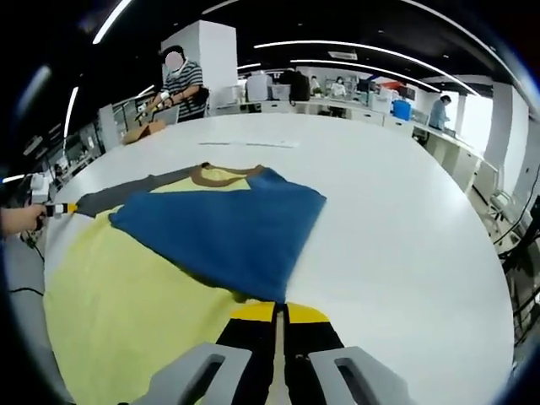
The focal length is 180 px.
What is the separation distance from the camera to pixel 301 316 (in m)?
0.09

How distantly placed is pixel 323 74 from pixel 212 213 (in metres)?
6.20

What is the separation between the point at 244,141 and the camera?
438mm

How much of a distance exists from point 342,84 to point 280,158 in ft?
19.33

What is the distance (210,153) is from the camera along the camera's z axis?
0.38 metres

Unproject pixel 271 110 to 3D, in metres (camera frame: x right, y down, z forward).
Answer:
(-0.074, -1.417, 2.055)

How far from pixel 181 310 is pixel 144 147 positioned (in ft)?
2.75

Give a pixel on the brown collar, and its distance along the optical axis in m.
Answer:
(221, 175), 0.278 m

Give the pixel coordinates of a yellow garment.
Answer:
(118, 295)

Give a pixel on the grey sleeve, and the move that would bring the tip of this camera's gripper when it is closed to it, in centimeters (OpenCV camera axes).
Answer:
(126, 194), offset (-32.2, -10.5, 14.2)

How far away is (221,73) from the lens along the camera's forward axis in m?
2.24

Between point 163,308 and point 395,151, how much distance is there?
57.3cm

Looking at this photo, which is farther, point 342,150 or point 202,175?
point 342,150

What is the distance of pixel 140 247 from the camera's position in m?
0.15

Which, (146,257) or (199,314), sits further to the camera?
(146,257)

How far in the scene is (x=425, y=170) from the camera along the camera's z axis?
1.017 feet

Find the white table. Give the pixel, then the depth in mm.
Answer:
(396, 244), 147 mm

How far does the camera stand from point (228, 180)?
25.9cm

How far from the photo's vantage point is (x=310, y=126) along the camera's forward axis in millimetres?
562

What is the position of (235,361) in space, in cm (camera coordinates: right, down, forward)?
(-1.5, 5.3, 5.0)

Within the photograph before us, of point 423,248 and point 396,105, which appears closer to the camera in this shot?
point 423,248
